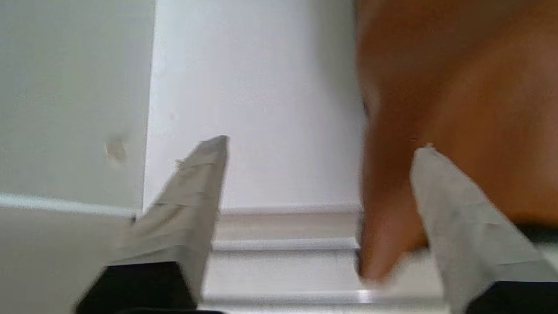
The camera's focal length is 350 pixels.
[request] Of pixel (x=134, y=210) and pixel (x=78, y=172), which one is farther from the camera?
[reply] pixel (x=134, y=210)
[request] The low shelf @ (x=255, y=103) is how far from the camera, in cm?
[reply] 29.0
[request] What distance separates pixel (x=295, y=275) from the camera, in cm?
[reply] 26.0
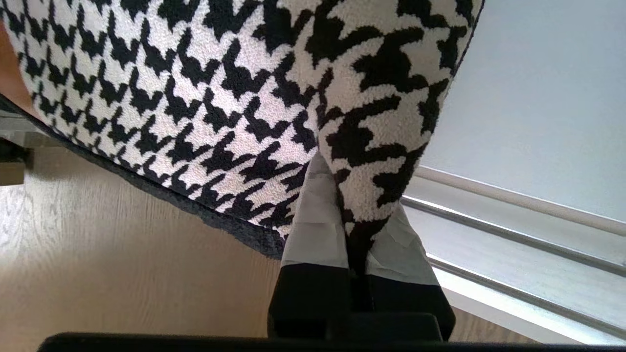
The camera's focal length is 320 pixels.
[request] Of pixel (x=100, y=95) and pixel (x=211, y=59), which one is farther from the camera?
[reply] pixel (x=100, y=95)
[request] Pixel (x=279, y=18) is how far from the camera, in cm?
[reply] 13.2
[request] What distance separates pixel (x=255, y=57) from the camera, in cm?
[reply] 14.4
